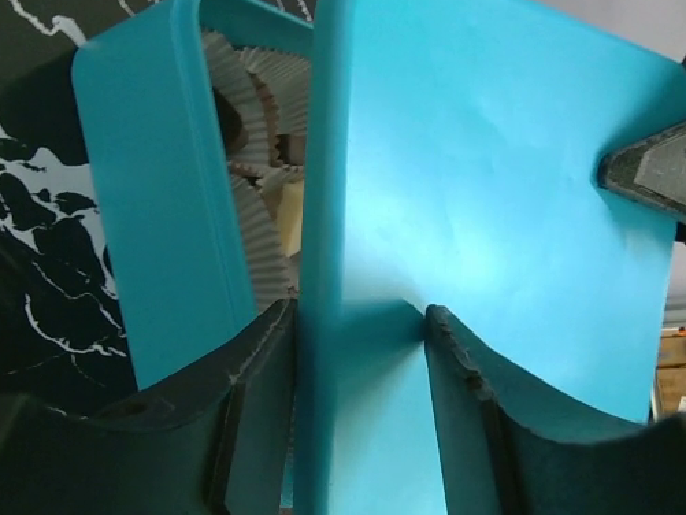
Report the depth value at the surface at 259,334. I need it in centimetres.
Answer:
11.6
Which sits further from the lens, the surface at 266,140 or the box wall at 149,188?
Answer:
surface at 266,140
At what distance from the camera does the lid at 478,188 appear, in centimetres?
Answer:
16.0
With the surface at 597,393 as zero, what's the depth of the surface at 685,300, in centimetres?
Answer:
49.1
what depth is the surface at 516,303 at
I need it in centimetres.
Answer:
17.4
what depth is the surface at 542,212 at
I need it in centimetres.
Answer:
17.6
I'm wondering how far the lid at 478,188 is from the box wall at 149,188. I need it in centimetres.
Answer:
10.7
